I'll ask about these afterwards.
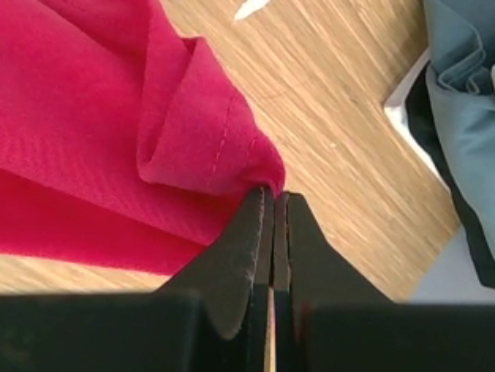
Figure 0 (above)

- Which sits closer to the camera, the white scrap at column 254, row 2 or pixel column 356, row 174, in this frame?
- The white scrap at column 254, row 2
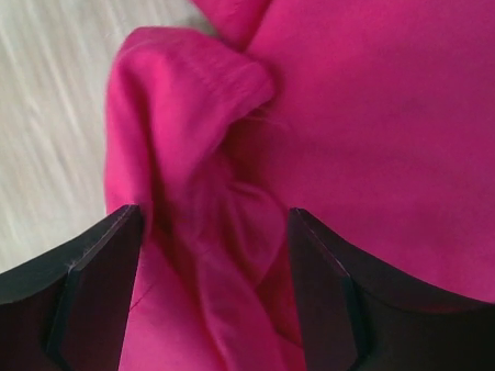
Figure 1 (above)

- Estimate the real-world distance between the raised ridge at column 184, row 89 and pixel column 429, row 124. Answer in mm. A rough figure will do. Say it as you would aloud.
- Eighty millimetres
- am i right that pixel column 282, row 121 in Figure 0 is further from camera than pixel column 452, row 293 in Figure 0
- No
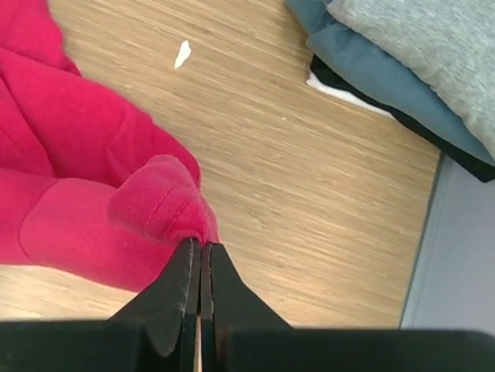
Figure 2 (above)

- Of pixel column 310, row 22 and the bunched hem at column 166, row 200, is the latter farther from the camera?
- No
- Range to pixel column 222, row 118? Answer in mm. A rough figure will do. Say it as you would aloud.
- Four hundred sixty-six millimetres
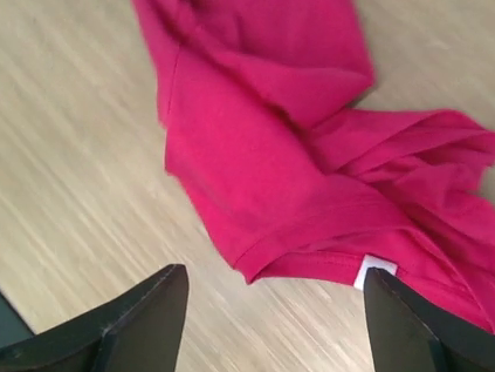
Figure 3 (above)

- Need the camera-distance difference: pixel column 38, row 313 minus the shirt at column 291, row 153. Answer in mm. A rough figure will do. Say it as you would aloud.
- One hundred twenty-one millimetres
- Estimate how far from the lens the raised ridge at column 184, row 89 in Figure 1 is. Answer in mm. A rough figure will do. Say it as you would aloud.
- One hundred thirty-seven millimetres
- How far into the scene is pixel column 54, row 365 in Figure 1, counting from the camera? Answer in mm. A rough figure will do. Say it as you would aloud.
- Seventy-four millimetres
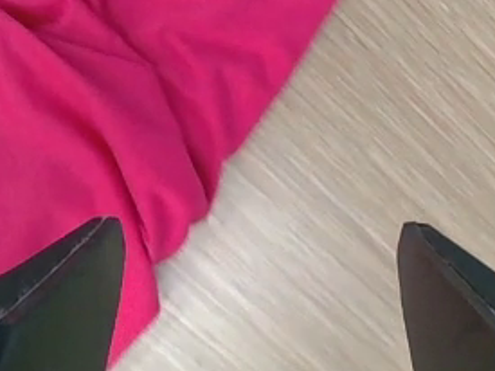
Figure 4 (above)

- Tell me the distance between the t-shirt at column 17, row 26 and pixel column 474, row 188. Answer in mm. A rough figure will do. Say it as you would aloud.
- Two hundred sixty-seven millimetres
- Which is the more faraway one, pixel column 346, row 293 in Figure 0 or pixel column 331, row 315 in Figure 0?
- Pixel column 346, row 293 in Figure 0
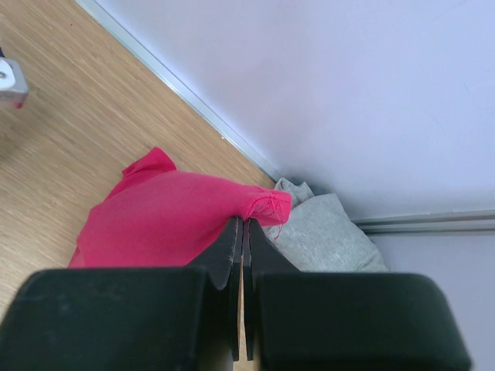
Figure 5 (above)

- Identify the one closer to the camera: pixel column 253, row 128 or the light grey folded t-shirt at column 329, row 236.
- The light grey folded t-shirt at column 329, row 236
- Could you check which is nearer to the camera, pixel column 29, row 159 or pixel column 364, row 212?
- Pixel column 29, row 159
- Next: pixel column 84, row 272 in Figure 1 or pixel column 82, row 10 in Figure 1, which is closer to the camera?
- Pixel column 84, row 272 in Figure 1
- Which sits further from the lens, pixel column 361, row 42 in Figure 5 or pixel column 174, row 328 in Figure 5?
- Pixel column 361, row 42 in Figure 5
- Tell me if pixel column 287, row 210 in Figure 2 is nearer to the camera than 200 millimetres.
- No
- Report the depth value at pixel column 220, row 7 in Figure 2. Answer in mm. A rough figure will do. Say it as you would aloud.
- Four hundred seventy-four millimetres
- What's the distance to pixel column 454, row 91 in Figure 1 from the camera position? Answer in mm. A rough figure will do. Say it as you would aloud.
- One hundred thirty-five millimetres
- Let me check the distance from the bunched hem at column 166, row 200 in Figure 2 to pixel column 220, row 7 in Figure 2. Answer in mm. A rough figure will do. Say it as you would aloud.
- Three hundred sixty-three millimetres
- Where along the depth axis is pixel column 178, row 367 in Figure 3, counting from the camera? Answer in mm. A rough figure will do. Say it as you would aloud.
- Four hundred five millimetres
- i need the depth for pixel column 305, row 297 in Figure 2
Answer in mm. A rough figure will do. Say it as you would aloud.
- Four hundred seventy-nine millimetres
